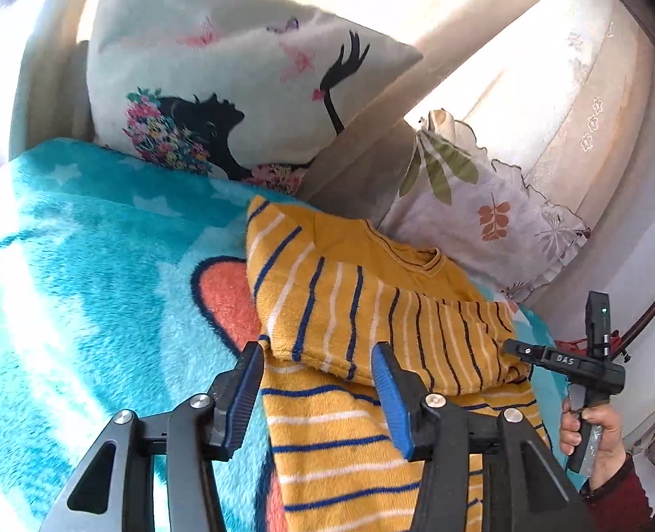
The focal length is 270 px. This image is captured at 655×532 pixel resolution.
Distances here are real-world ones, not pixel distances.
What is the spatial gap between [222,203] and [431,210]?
288mm

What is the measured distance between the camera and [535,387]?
1.069 feet

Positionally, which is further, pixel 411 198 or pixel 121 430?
pixel 411 198

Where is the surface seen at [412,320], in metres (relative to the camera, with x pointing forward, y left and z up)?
(0.268, -0.089, -0.056)

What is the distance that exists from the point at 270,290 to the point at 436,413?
5.75 inches

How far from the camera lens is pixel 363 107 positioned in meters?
0.26

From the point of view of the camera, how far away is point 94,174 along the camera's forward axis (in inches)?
8.73

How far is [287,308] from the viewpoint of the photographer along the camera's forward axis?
0.615 ft

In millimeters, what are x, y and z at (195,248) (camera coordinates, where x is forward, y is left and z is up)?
(223, 119, 16)

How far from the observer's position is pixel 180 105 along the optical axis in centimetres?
21.1

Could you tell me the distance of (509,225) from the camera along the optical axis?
375 mm

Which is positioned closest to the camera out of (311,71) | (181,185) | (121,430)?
(121,430)

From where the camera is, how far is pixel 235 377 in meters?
0.08

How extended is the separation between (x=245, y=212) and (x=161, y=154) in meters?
0.14

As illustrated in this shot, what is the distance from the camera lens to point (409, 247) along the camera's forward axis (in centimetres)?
41.1

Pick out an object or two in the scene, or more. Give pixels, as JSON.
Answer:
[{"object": "cream curtain", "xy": [555, 90]}]

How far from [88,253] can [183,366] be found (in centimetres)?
13.0

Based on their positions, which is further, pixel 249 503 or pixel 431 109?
pixel 431 109
